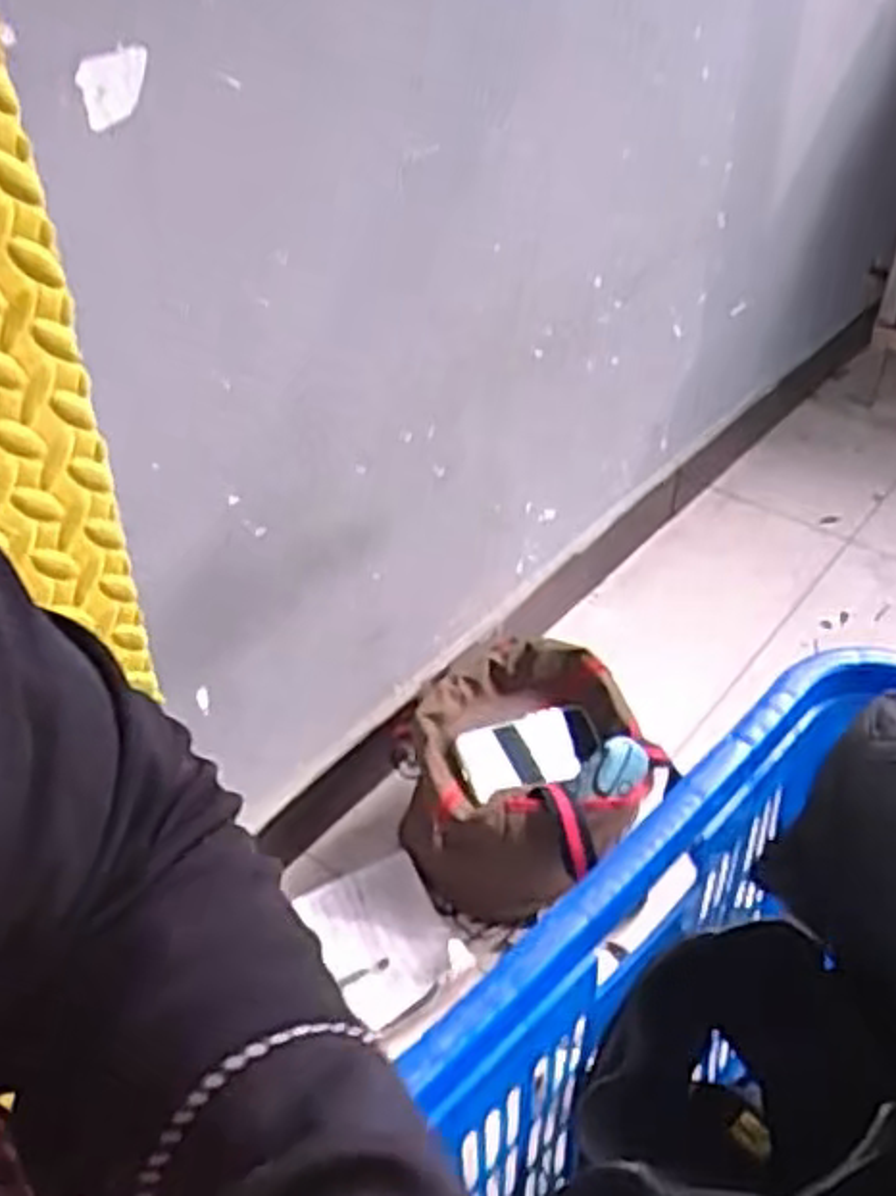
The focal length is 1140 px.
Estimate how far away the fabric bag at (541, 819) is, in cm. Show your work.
Edge pixels: (410, 862), (618, 685)
True size ≈ 25.2 cm
Size in the image = √((618 - 410)² + (862 - 685)²) = 273 px
Distance from the camera = focal length · true size / size in the image = 1140 · 25.2 / 273 = 105.2 cm
